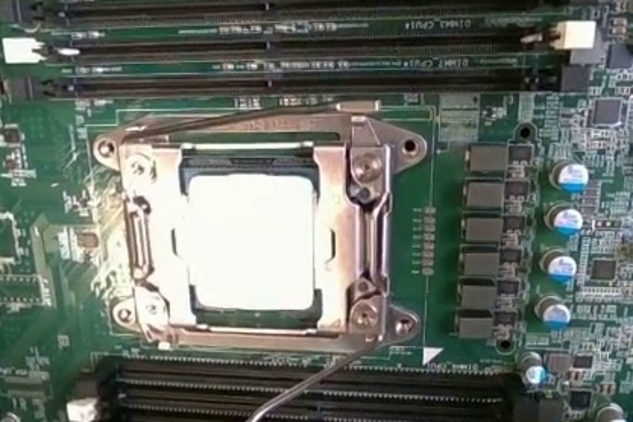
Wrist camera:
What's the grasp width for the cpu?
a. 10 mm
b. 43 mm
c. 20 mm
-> b
